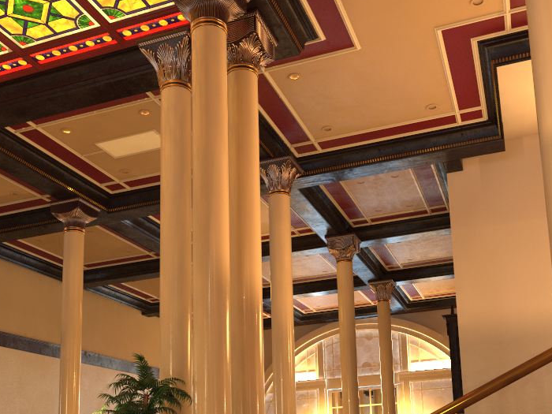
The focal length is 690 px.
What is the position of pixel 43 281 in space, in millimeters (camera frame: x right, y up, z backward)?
(-5771, -1852, -17264)

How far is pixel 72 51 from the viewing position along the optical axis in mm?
9104

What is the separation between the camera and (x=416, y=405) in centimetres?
2151

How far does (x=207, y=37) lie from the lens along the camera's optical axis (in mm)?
7211

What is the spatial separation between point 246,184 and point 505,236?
572 centimetres

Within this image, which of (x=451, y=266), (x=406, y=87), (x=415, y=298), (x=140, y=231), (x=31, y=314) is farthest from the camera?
(x=415, y=298)

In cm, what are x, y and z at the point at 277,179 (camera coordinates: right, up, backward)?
(3, 42, -1130)

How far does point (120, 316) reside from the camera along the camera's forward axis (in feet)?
66.1

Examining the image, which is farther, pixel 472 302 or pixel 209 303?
pixel 472 302

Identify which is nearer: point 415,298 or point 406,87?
point 406,87

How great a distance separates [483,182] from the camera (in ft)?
38.9

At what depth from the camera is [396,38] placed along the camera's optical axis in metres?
9.08

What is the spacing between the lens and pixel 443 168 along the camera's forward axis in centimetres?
1202

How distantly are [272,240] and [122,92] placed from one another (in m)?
3.18

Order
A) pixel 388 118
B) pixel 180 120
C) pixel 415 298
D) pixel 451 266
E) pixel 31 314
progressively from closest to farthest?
pixel 180 120 < pixel 388 118 < pixel 31 314 < pixel 451 266 < pixel 415 298

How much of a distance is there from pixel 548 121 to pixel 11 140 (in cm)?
812

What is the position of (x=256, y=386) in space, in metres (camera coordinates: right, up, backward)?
(-0.17, -1.79, -6.72)

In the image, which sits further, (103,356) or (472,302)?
(103,356)

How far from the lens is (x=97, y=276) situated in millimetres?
17577

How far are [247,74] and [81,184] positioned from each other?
567 cm

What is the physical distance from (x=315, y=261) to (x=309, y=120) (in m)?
7.31

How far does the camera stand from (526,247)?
11.2 metres

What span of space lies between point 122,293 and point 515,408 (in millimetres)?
12468
